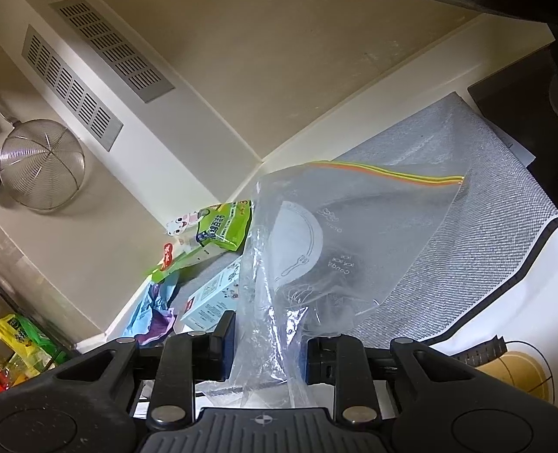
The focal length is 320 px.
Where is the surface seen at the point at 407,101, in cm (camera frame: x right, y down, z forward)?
(18.2, -17.8, 41.1)

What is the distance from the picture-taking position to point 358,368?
7.5 centimetres

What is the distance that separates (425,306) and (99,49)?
58.4 cm

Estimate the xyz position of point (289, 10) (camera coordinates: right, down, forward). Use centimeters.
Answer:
(2.0, -32.1, 40.5)

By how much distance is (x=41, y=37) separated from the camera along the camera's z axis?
15.38 inches

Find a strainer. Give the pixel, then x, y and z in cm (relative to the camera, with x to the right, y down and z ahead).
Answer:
(42, 164), at (-36.4, -10.2, 40.0)

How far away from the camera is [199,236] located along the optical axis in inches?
16.06

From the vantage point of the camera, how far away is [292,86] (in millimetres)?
483

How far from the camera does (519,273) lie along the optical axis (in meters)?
0.102

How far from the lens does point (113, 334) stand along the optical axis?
429 millimetres

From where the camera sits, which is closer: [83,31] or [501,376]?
[501,376]

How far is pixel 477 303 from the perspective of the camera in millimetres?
118

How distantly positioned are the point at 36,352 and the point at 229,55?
0.739 meters

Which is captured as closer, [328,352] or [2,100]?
[328,352]

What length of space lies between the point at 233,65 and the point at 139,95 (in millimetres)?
162

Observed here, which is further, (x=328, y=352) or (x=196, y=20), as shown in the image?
(x=196, y=20)

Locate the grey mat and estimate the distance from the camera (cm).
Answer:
[485,223], 13.8 cm

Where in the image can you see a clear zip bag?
(337, 249)

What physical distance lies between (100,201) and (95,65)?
0.236 metres

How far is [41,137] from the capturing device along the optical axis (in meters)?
0.400
